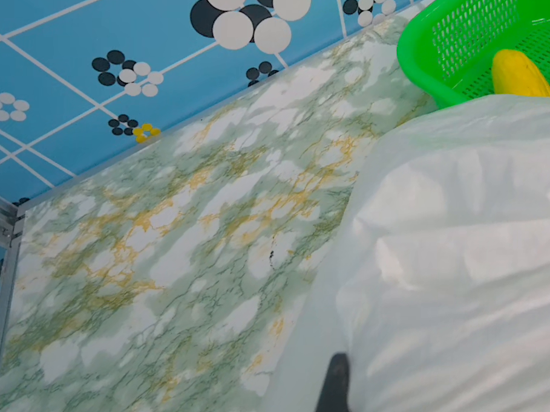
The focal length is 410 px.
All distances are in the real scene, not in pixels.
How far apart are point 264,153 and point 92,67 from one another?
9.91 inches

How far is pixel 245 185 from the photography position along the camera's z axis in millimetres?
514

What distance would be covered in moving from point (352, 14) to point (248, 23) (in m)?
0.16

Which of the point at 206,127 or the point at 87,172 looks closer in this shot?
the point at 206,127

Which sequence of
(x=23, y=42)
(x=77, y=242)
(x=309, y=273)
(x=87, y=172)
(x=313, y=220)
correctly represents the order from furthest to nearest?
(x=87, y=172)
(x=77, y=242)
(x=23, y=42)
(x=313, y=220)
(x=309, y=273)

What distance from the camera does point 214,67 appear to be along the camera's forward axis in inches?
23.60

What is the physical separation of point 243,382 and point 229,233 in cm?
14.9

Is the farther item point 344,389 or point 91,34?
point 91,34

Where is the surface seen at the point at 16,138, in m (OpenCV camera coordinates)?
(-0.341, -0.093, 0.616)

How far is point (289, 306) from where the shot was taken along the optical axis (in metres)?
0.42

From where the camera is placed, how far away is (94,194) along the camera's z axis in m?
0.62

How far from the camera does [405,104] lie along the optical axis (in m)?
0.47

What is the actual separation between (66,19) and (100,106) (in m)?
0.12

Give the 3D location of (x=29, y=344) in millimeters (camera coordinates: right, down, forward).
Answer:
(-261, 136, 535)

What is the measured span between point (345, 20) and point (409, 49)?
0.23 m

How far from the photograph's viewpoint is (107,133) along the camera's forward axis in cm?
64.3

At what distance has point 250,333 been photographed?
426 millimetres

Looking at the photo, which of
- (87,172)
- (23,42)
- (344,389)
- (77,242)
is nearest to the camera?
(344,389)

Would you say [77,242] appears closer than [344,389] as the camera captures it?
No

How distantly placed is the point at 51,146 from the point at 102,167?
7.0cm

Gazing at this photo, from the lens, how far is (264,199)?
0.49 meters

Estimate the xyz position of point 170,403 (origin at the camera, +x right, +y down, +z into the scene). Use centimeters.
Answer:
(-8.9, 16.6, 42.8)

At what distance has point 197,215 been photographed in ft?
1.72
